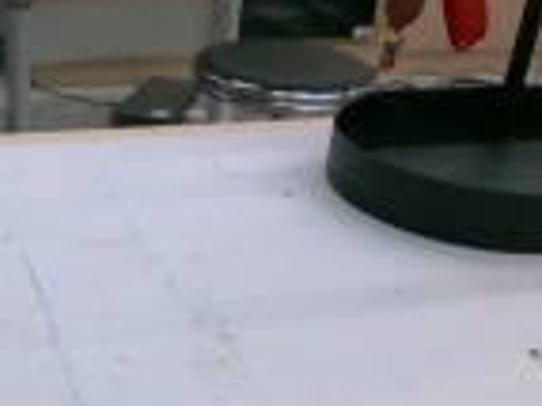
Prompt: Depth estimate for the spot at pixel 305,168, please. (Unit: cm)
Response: approximately 46.7 cm

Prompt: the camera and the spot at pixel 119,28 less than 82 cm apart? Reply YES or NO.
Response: NO

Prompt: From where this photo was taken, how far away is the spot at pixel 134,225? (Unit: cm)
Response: approximately 38.0 cm

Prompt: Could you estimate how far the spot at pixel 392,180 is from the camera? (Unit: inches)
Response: approximately 15.8 in

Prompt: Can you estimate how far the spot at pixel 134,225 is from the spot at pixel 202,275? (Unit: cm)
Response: approximately 5.5 cm

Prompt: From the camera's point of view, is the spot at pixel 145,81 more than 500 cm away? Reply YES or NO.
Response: NO

